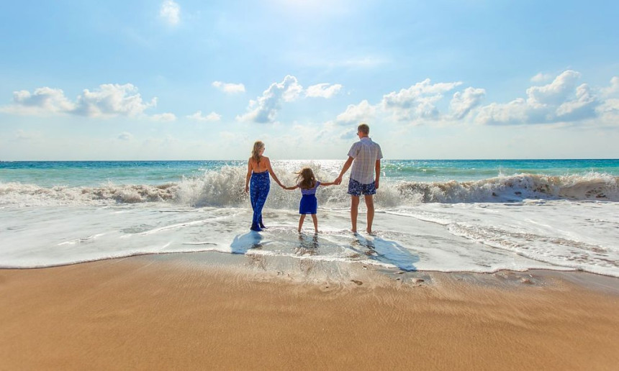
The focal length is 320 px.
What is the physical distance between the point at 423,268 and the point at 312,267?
1.42 metres

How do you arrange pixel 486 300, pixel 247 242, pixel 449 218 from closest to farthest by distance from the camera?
pixel 486 300
pixel 247 242
pixel 449 218

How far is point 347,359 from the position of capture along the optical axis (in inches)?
82.9

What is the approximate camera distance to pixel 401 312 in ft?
9.19

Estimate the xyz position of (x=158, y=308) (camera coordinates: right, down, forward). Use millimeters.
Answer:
(-1355, 1103, 2848)

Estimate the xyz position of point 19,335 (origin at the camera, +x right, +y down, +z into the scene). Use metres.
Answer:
(-2.19, 1.13, 2.39)

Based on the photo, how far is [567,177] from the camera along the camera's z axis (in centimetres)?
1378

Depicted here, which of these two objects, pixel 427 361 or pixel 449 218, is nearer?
pixel 427 361

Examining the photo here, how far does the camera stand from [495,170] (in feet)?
107

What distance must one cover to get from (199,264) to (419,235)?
4.01 metres

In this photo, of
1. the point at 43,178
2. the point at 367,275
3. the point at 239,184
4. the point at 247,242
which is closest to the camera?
the point at 367,275

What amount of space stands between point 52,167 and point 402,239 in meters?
45.7

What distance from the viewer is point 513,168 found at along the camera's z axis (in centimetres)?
4056

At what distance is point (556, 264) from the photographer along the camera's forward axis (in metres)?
4.29

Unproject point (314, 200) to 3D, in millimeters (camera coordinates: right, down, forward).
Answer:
(108, 295, 6332)

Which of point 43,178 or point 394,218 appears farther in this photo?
point 43,178

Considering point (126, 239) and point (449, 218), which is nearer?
point (126, 239)

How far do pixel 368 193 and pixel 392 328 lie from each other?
381 cm

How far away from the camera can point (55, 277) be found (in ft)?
11.9

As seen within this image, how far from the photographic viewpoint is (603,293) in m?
3.36

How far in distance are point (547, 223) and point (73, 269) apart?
8870 mm

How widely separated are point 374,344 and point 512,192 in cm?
1374

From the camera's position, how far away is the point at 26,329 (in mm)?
2479
